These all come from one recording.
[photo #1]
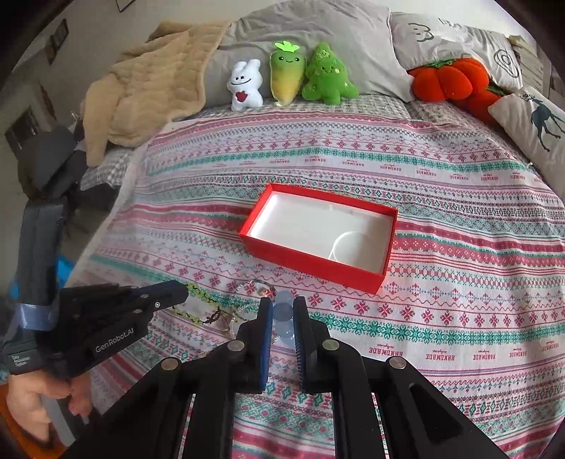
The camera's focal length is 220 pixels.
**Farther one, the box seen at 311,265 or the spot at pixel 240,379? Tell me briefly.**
The box seen at 311,265 is deeper.

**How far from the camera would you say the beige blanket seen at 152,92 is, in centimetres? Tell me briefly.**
I'd estimate 63.3cm.

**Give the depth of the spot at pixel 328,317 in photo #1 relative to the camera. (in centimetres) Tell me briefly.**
Its depth is about 24.3cm.

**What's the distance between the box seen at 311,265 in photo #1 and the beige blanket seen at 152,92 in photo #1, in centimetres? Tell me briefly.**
It comes to 99.6cm.

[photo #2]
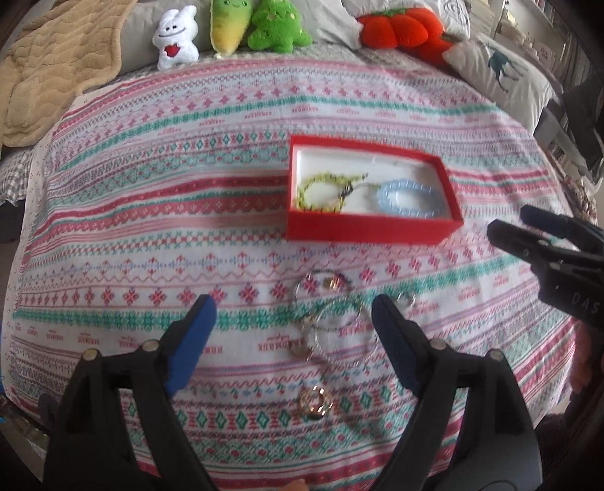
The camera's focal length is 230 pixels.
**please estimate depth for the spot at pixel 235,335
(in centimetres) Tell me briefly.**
The camera is 18.3cm from the spot at pixel 235,335.

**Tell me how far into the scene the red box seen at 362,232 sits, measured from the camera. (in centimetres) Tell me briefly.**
Close to 21.3cm.

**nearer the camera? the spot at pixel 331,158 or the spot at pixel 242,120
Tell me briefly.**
Should be the spot at pixel 331,158.

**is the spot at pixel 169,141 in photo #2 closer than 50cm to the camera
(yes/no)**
yes

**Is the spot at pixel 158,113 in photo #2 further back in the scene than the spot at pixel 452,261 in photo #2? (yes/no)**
yes

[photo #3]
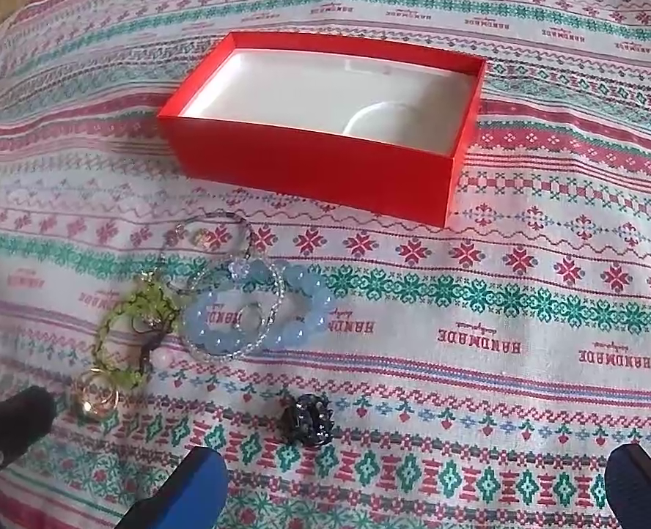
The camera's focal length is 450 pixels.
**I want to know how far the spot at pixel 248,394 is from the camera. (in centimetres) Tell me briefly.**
Looks like 21.3cm.

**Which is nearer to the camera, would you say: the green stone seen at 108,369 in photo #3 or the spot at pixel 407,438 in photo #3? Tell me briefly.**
The spot at pixel 407,438 in photo #3, by the look of it.

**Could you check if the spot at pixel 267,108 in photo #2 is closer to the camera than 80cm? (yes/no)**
yes

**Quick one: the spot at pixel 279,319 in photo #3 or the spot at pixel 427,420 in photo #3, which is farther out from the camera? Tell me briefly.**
The farther one is the spot at pixel 279,319 in photo #3.

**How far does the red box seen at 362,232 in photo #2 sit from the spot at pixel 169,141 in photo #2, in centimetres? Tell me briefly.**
My estimate is 27.3cm.

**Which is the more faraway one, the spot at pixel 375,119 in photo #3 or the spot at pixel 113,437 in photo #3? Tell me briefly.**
Looks like the spot at pixel 375,119 in photo #3.

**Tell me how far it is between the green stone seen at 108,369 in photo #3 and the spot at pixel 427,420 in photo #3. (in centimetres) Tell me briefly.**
About 17.3cm, straight-line.

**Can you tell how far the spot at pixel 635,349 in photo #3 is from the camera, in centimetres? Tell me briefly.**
Approximately 18.8cm.

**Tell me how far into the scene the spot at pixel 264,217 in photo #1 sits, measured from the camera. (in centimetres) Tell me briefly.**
I'd say 29.6cm.

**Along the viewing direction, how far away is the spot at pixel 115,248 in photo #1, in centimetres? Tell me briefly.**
Roughly 37.9cm from the viewpoint.

